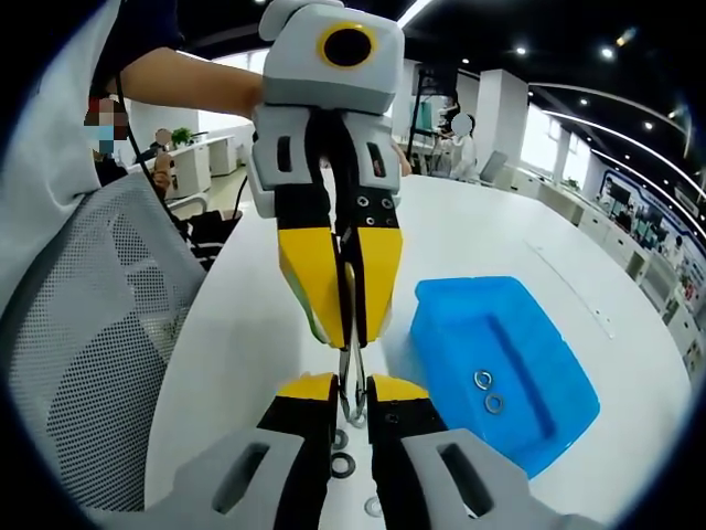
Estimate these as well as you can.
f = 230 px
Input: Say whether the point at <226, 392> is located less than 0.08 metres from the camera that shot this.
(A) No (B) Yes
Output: A
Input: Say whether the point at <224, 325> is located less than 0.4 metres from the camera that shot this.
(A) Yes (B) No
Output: A
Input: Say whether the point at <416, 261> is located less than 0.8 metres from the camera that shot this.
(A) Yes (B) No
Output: A
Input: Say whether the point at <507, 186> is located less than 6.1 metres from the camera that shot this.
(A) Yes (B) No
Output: A
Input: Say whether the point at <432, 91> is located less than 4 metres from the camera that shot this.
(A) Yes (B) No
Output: A
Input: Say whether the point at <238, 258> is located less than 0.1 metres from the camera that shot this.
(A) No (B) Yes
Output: A
